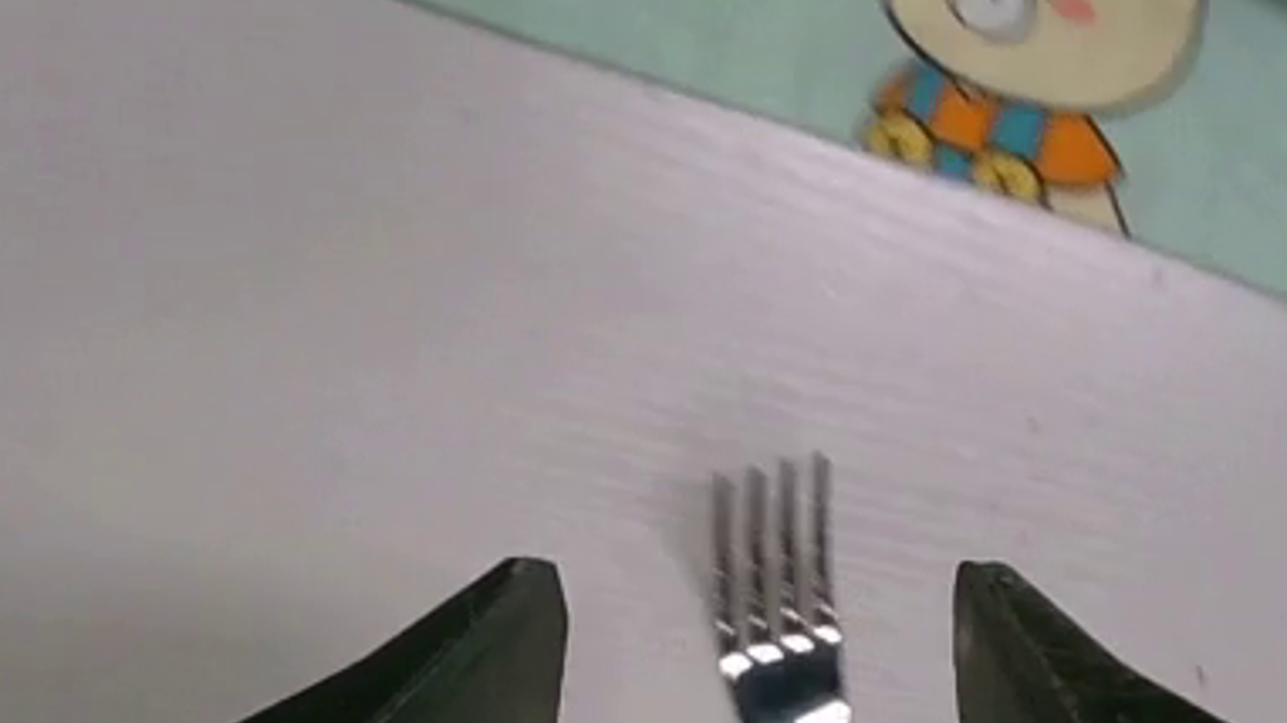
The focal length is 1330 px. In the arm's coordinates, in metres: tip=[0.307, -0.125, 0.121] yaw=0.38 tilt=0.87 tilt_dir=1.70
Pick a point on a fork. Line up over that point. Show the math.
Fork: pixel (802, 694)
Where the gripper would land: (614, 495)
Gap right in the picture: about 0.038 m
Gap up in the picture: about -0.042 m
Picture right, in the arm's axes = (cos(yaw), sin(yaw)) = (cos(0.38), sin(0.38)) = (0.929, 0.371)
Picture up, in the arm's axes = (-sin(yaw), cos(yaw)) = (-0.371, 0.929)
Move = gap right * picture right + gap up * picture up = 0.038 * (0.929, 0.371) + (-0.042) * (-0.371, 0.929) = (0.051, -0.025) m
Target = tip + move = (0.307, -0.125) + (0.051, -0.025) = (0.358, -0.150) m
Length of the move = sqrt(0.051^2 + (-0.025)^2) = 0.057 m
Lined up already (within 0.02 m)? 0.057 >= 0.02, so no
